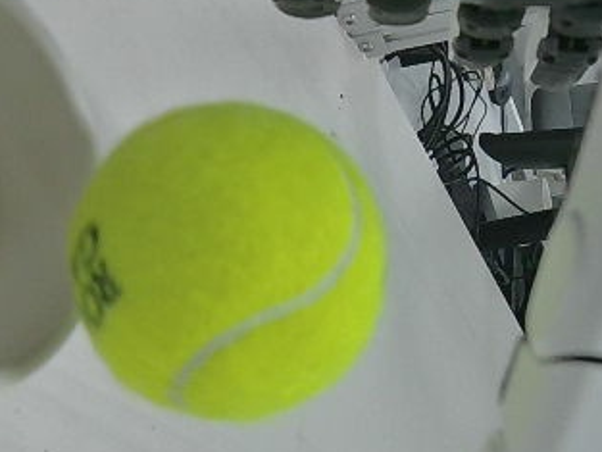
> Say the depth of the surface at (183, 227).
15.4cm or so.
> Say the depth of the surface at (479, 356).
93.6cm or so.
> Say the depth of the surface at (385, 100).
74.4cm or so.
> Say the depth of the surface at (587, 154).
8.5cm or so.
> Say the depth of the surface at (25, 301).
22.7cm or so.
> Say the depth of the surface at (456, 131).
119.8cm or so.
